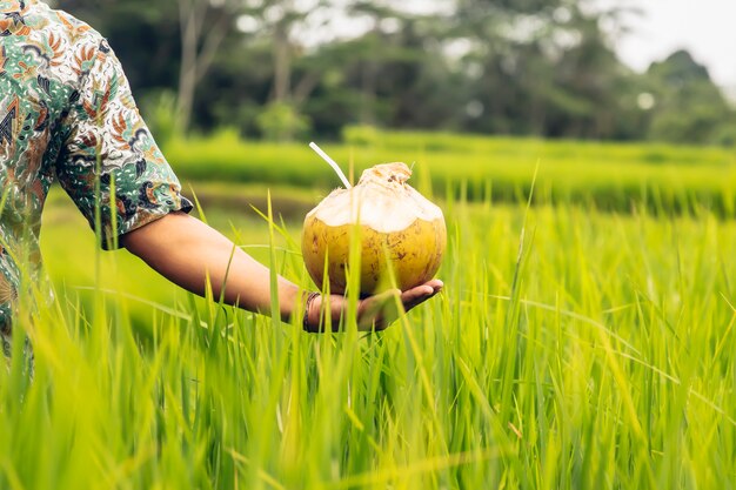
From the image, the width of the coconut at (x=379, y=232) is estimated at 0.2 m.
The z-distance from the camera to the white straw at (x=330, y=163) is 1.8 m.
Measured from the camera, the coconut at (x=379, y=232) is 1.7 m away.
